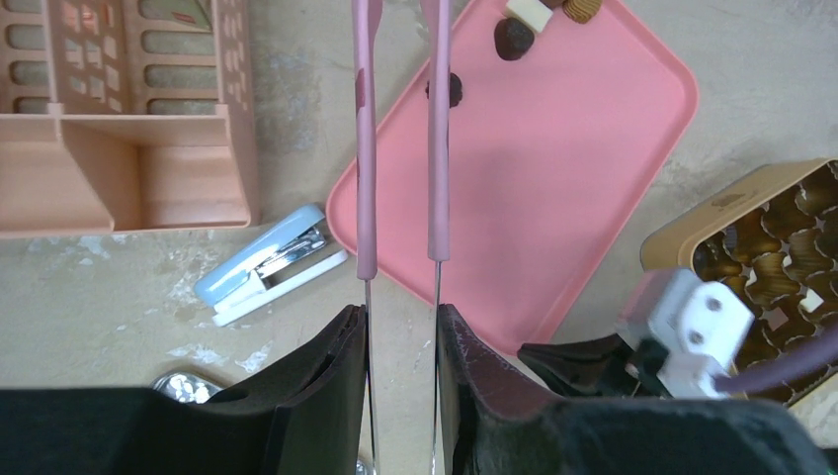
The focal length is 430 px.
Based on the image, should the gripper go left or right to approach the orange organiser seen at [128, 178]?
Left.
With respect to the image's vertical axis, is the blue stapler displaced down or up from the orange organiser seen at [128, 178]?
Down.
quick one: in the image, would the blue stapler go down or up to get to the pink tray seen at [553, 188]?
Up.
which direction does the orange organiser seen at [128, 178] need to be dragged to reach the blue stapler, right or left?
Right.
